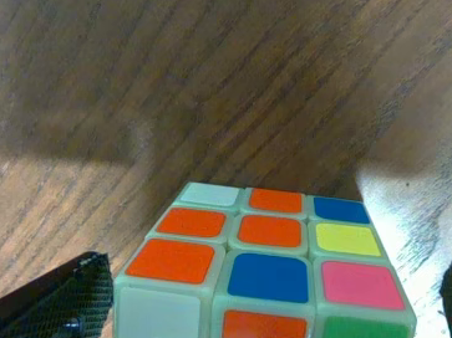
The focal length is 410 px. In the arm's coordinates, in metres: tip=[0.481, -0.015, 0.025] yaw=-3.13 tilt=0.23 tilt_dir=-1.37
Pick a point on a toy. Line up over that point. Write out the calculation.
Toy: pixel (258, 285)
Where the gripper would land: (271, 289)
Gap right in the image ≈ -0.002 m
Gap up in the image ≈ 0.011 m
Image right, in the arm's axes = (cos(yaw), sin(yaw)) = (cos(-3.13), sin(-3.13)) = (-1.000, -0.012)
Image up, in the arm's axes = (-sin(yaw), cos(yaw)) = (0.012, -1.000)
Move = gap right * image right + gap up * image up = -0.002 * (-1.000, -0.012) + 0.011 * (0.012, -1.000) = (0.002, -0.011) m
Target = tip + move = (0.481, -0.015) + (0.002, -0.011) = (0.483, -0.026) m
Distance to move = sqrt(0.002^2 + (-0.011)^2) = 0.011 m
Lined up to begin with (within 0.02 m)? 0.011 < 0.02, so yes
